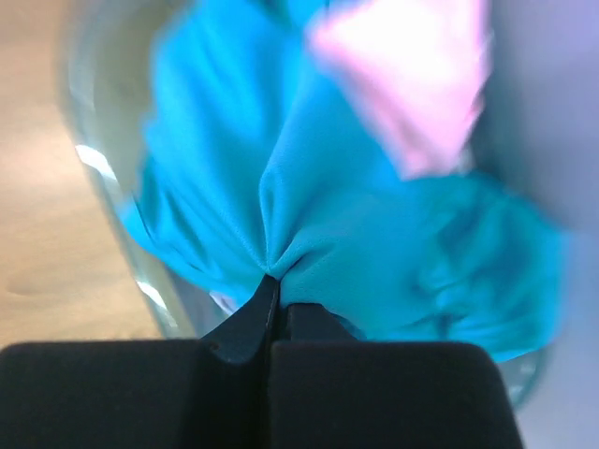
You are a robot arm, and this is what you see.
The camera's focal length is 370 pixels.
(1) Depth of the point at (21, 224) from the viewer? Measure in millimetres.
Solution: 311 mm.
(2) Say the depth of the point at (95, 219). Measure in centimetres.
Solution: 31.1 cm.
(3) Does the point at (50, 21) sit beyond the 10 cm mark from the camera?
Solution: Yes.
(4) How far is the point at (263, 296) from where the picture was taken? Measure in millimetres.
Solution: 111 mm.
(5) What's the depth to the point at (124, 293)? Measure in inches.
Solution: 12.9 in.
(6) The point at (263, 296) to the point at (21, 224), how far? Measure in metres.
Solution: 0.303 m.
